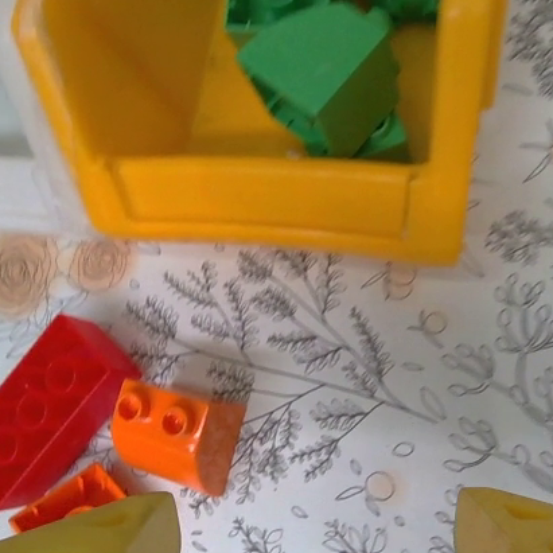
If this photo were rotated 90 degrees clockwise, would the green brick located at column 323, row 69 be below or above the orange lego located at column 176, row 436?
below
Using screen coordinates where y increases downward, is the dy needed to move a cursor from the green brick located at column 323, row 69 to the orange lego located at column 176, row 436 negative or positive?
positive
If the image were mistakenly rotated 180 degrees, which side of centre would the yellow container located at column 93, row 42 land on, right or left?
right
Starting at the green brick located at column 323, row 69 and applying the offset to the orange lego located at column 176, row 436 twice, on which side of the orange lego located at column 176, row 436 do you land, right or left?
left
